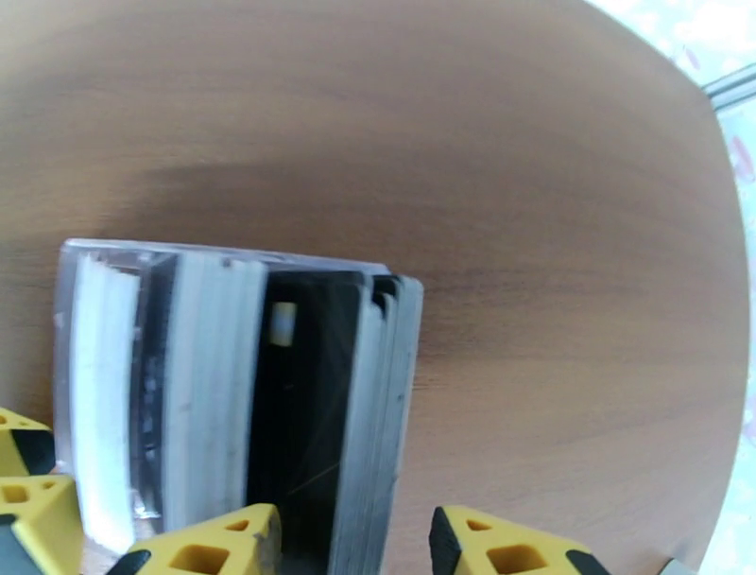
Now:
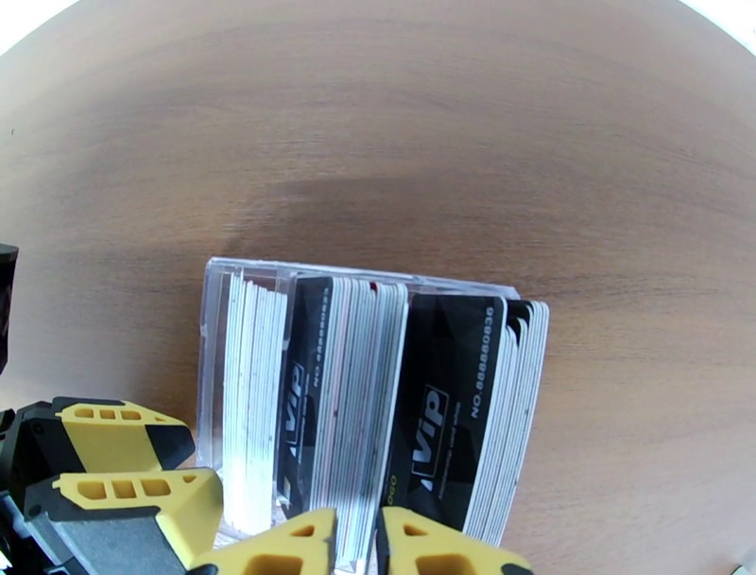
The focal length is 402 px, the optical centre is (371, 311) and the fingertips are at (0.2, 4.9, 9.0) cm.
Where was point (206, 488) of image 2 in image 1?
[65, 495]
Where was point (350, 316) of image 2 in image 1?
[198, 296]
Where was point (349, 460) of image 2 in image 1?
[205, 461]
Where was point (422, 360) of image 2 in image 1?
[285, 348]
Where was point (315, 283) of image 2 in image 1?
[168, 261]
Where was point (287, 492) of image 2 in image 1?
[149, 500]
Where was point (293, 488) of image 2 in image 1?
[156, 496]
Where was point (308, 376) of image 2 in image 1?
[160, 368]
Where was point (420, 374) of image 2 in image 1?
[284, 363]
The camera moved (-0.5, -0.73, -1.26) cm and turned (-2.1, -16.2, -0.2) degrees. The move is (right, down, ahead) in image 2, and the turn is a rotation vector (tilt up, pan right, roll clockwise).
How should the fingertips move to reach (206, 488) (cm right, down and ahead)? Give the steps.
Same point in image 1: (65, 495)
Lens distortion: too large to triangulate
Estimated depth ≈ 11.0 cm
Right of the camera ≈ -5.3 cm
Down from the camera ≈ 5.6 cm
Offset = (right, down, depth) − fingertips = (-5.3, 5.6, 11.0) − (0.2, 4.9, 9.0) = (-5.5, 0.7, 2.0) cm
Would closing now pinch that exact spot? no
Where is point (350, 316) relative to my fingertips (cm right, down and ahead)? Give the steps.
Same point in image 1: (198, 296)
Lens distortion: small
With the camera's turn undone = (198, 296) rotated by (2.1, 16.2, 0.2) degrees = (321, 282)
Disparity in y = 282 − 316 = -34 px
Pixels from centre = 282 − 311 = -29 px
Depth = (focal length × move down − pixels from centre × move ahead) ÷ disparity = (402 × (-0.73) − (-29) × (-1.26)) ÷ (-34) = (-293.46 − 36.54) ÷ (-34) = -330 ÷ (-34) = 9.7 cm
Right of the camera = (x − centre x) × depth ÷ focal length = (350 − 371) × 9.7 ÷ 402 = -0.5 cm
Down from the camera = (y − centre y) × depth ÷ focal length = (316 − 311) × 9.7 ÷ 402 = 0.1 cm
Offset = (right, down, depth) − fingertips = (-0.5, 0.1, 9.7) − (0.2, 4.9, 9.0) = (-0.7, -4.8, 0.7) cm
Would closing now pinch that exact spot? no
